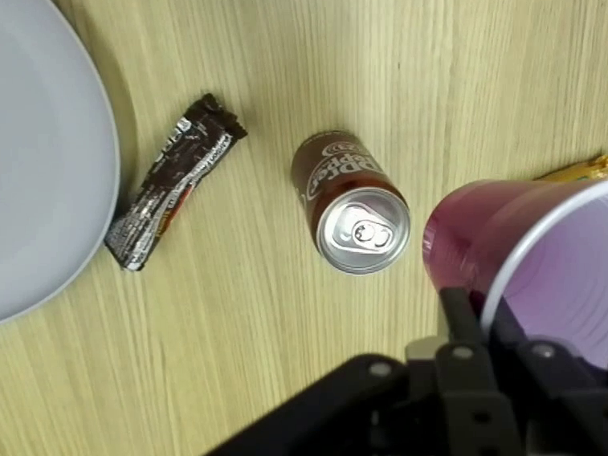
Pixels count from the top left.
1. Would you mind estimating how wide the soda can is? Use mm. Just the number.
52
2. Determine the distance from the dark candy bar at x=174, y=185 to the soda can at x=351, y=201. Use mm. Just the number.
136
